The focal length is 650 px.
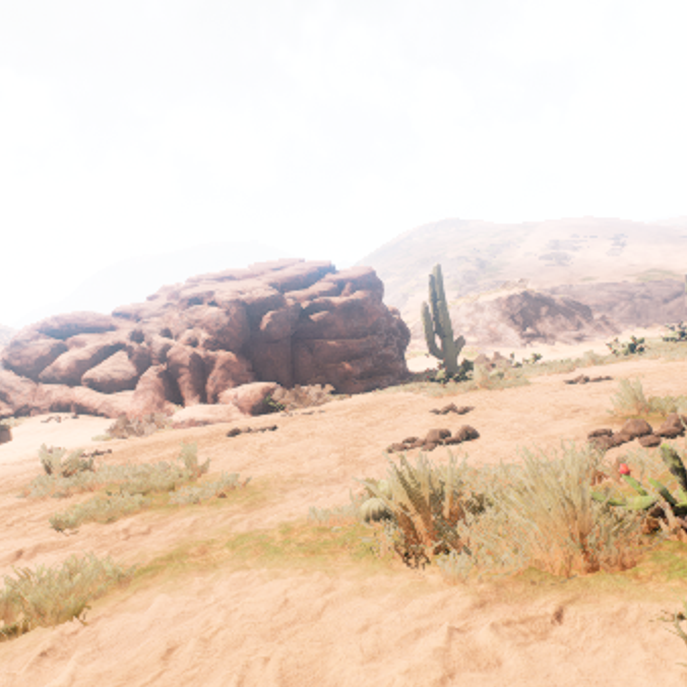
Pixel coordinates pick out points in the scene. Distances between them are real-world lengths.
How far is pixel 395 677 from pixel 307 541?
1.53 metres

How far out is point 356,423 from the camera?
8.39 meters

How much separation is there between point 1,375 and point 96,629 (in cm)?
1903

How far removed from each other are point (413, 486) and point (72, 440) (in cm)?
1223

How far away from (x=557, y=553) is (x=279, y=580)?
40.7 inches

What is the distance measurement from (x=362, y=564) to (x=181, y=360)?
46.4 ft

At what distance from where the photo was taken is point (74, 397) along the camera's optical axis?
54.2ft

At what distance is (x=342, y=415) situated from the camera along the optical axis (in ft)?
32.9

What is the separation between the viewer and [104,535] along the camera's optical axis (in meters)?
3.85

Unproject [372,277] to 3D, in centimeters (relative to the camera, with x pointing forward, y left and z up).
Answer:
(2131, -90, 214)

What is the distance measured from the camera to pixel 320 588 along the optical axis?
239cm

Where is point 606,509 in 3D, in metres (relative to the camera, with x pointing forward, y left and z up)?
(2.39, -0.93, -0.59)

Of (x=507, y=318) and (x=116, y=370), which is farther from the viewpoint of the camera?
(x=507, y=318)

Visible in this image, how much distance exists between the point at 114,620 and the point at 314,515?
1.25 metres

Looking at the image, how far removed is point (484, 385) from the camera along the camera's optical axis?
11.8 meters

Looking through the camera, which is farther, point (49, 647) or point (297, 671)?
point (49, 647)

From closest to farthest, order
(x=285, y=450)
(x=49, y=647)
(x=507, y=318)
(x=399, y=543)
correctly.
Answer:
1. (x=49, y=647)
2. (x=399, y=543)
3. (x=285, y=450)
4. (x=507, y=318)

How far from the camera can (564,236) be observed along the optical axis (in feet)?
243

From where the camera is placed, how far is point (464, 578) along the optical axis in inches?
85.9

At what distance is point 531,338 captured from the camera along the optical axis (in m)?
29.5

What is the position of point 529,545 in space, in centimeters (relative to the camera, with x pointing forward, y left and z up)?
(230, -63, -70)

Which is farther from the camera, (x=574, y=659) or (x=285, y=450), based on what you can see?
(x=285, y=450)

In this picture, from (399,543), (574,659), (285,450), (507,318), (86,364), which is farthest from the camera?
(507,318)
